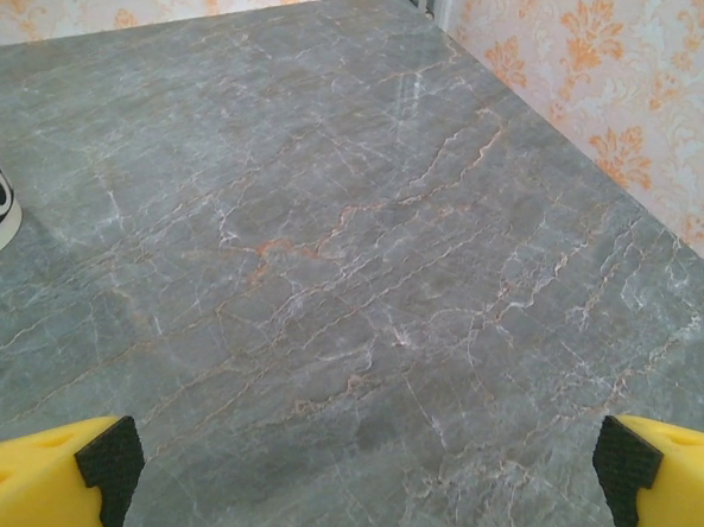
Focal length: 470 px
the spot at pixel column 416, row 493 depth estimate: 0.164 metres
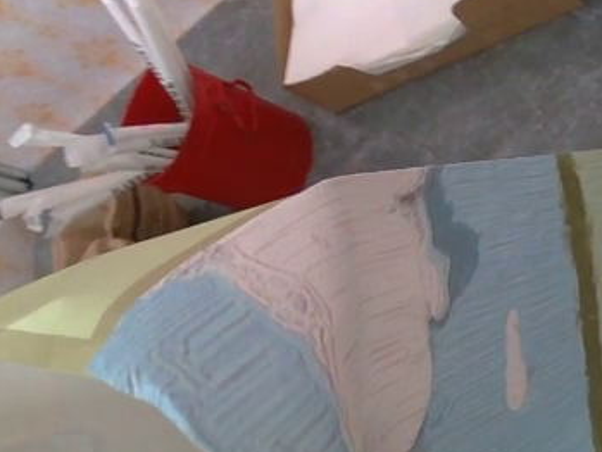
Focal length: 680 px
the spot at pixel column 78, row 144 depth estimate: 0.383 metres
